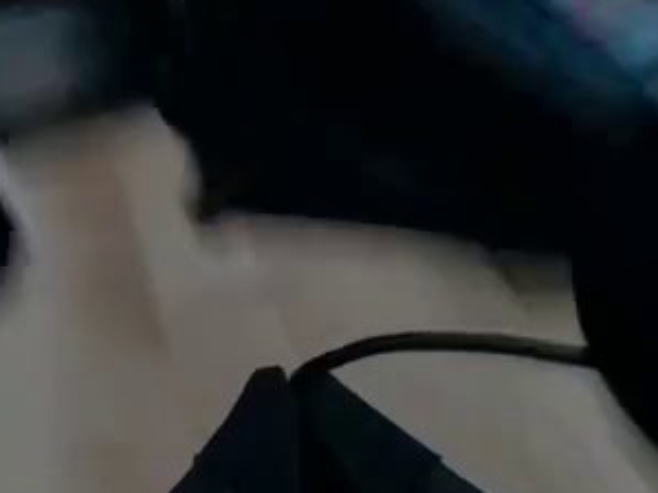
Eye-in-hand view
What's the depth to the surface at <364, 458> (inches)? The surface at <364, 458> sits about 2.9in away.
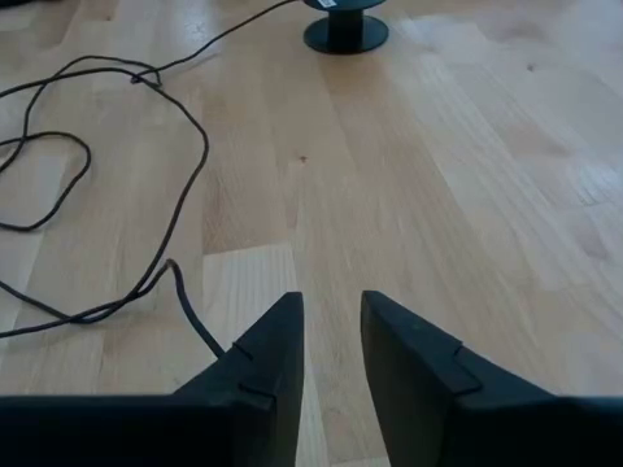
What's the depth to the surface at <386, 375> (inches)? The surface at <386, 375> sits about 3.3in away.
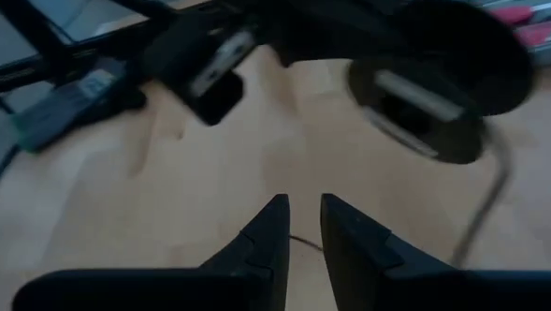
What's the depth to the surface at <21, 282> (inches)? The surface at <21, 282> sits about 10.4in away.
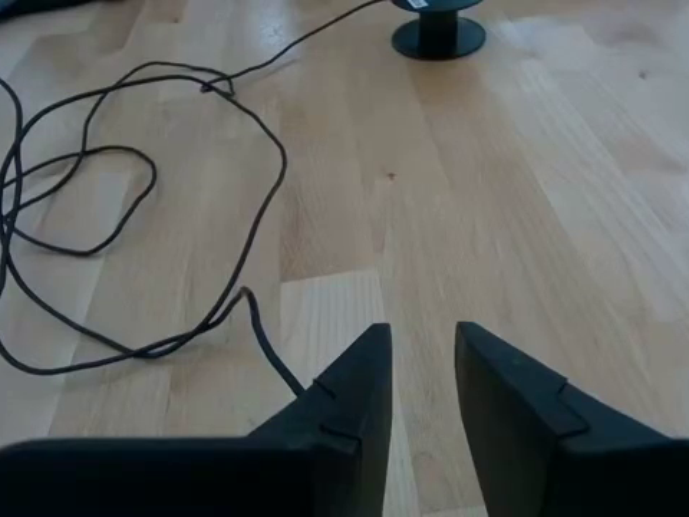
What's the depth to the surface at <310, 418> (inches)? The surface at <310, 418> sits about 2.5in away.
